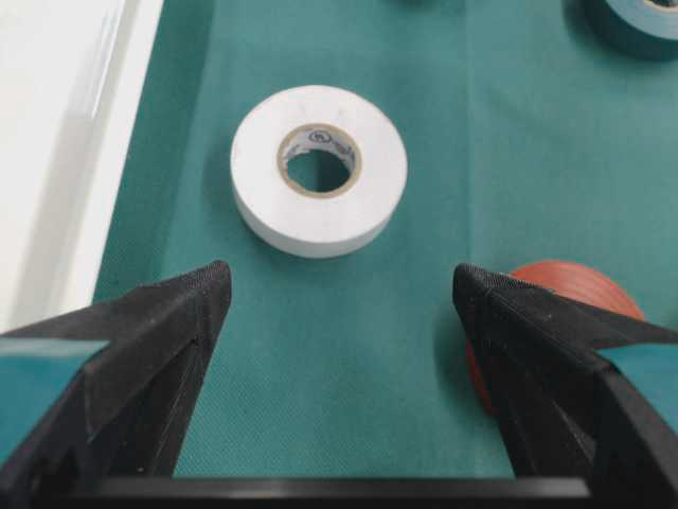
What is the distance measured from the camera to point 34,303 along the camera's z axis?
0.874ft

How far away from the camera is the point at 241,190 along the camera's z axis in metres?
0.275

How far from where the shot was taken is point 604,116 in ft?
1.091

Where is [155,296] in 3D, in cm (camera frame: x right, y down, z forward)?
(-3.4, 0.9, 13.2)

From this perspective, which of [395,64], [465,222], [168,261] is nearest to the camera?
[168,261]

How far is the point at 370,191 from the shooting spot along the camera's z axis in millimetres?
281

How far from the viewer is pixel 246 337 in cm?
27.3

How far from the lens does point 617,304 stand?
0.276m

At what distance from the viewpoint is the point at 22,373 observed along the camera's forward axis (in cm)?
9.5

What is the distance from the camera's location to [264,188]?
0.277 metres

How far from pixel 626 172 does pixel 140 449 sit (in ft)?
0.901

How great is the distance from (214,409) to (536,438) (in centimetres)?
16.2

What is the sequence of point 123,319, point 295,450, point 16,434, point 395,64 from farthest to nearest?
point 395,64
point 295,450
point 123,319
point 16,434

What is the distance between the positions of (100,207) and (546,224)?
0.633 feet

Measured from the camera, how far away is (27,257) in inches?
10.76

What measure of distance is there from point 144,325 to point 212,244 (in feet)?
0.557

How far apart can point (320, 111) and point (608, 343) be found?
0.690 feet

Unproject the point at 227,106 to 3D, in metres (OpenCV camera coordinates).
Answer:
(-0.046, -0.066, 0.310)

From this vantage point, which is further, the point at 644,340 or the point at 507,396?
the point at 507,396

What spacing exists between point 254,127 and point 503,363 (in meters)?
0.178

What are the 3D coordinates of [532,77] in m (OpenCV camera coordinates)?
(0.102, -0.086, 0.336)

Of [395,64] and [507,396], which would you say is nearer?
[507,396]

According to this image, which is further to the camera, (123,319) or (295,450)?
(295,450)
